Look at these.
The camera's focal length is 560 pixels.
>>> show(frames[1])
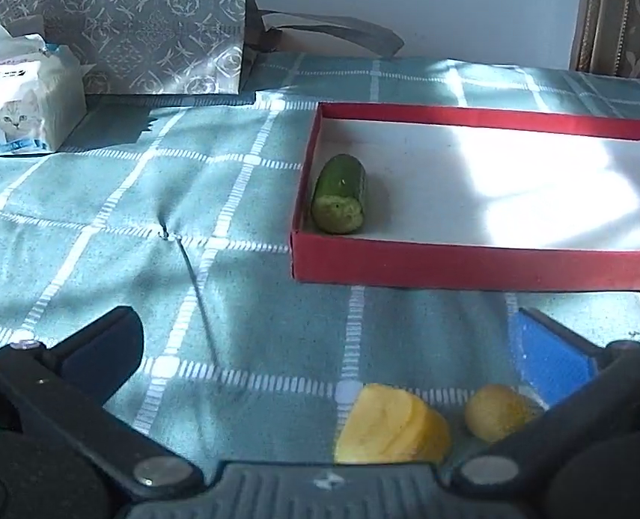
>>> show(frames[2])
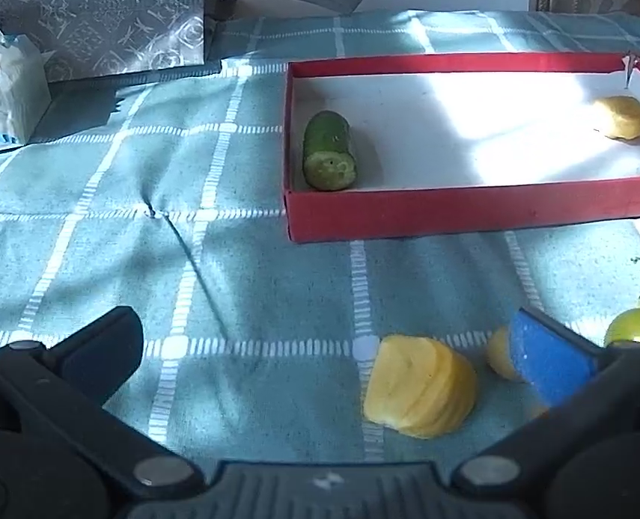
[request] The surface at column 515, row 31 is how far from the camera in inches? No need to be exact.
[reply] roughly 22 in
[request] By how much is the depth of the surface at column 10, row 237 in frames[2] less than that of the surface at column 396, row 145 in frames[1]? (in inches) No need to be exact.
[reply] 5 in
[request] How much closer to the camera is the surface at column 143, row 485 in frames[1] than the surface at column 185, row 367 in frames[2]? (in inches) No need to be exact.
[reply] 7 in
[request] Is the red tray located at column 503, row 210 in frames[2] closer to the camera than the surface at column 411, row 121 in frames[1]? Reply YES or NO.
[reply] YES
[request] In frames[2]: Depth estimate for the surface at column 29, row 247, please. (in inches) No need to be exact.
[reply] roughly 12 in
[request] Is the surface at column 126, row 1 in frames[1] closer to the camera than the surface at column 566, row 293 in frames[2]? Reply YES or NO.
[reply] NO
